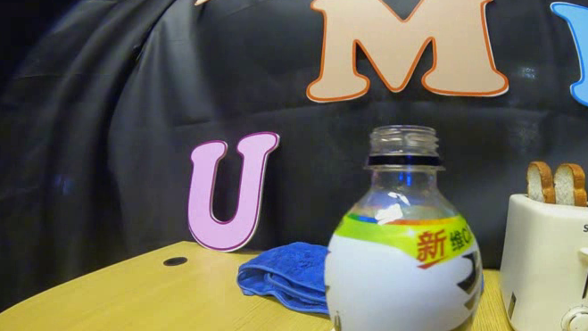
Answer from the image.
Input: i need the depth for pixel x=412, y=45
Answer in centimeters. No need to be exact.
Output: Roughly 50 centimetres from the viewpoint.
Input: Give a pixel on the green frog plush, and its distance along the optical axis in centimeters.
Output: I can't tell, because I don't see any green frog plush.
Input: Locate a white toaster with one point.
Output: x=571, y=268
Input: How far does pixel x=463, y=56 lie from the point of view of this shot (centimeters)? No need to be exact.
Output: The camera is 45 centimetres from pixel x=463, y=56.
Input: At which pixel can you see the folded blue towel, and how far away, in centimeters?
Output: x=285, y=276, 40 centimetres
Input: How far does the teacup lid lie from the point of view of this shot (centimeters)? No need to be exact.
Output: I can't see the teacup lid here.
